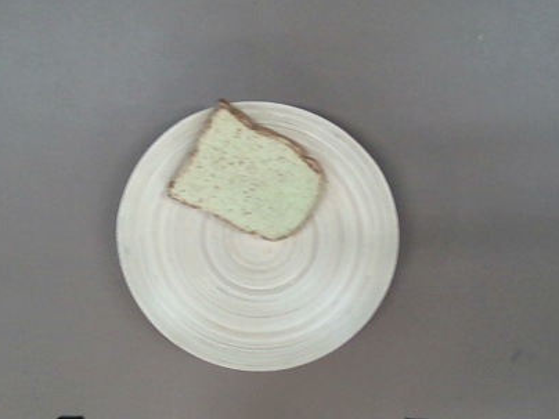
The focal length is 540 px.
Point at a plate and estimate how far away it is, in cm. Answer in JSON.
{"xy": [260, 298], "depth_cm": 62.4}
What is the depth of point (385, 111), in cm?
58.4
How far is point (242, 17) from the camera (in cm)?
55.7
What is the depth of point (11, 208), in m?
0.613
